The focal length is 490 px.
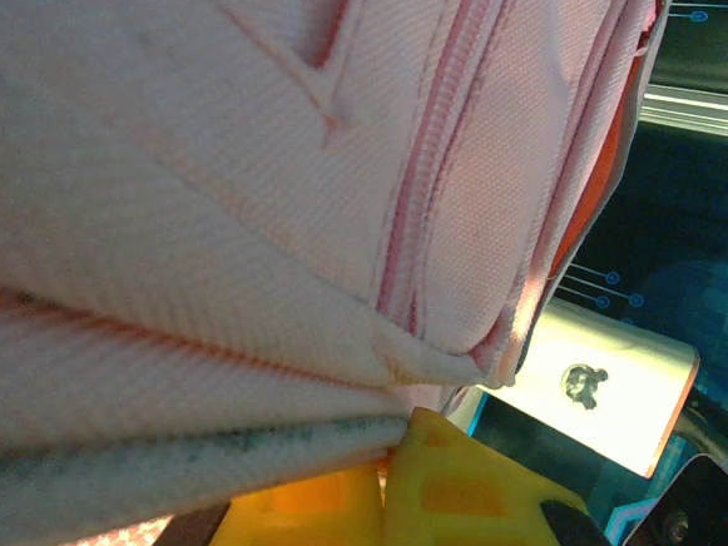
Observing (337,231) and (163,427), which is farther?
(337,231)

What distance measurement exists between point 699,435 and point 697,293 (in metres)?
0.209

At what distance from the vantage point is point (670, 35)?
555mm

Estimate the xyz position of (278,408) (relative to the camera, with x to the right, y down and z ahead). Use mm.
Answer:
(-11, 17, 62)

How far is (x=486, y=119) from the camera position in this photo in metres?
0.096

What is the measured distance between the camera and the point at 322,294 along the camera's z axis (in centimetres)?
7.1

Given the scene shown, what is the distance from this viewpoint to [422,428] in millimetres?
81

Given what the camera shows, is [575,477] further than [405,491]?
Yes

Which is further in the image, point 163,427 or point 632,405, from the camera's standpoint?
point 632,405

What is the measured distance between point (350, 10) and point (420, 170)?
31 millimetres

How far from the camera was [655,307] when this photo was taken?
65.3 cm

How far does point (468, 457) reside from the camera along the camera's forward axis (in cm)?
7.3

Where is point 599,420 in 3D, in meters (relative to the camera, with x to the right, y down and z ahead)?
(0.236, 0.148, 0.481)

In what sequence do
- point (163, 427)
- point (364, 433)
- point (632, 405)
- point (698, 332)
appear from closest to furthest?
1. point (163, 427)
2. point (364, 433)
3. point (632, 405)
4. point (698, 332)

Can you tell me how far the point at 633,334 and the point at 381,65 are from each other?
51.1 cm

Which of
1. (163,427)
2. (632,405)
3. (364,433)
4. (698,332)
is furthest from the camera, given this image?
(698,332)

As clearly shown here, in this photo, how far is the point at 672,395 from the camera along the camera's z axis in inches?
17.67

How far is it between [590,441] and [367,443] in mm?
495

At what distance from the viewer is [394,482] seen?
0.218 ft

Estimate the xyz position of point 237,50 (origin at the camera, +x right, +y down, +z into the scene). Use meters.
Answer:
(-0.015, -0.026, 0.057)

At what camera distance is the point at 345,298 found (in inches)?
2.95

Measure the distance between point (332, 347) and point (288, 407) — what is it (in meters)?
0.012

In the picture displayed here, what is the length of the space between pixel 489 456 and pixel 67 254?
0.202 feet
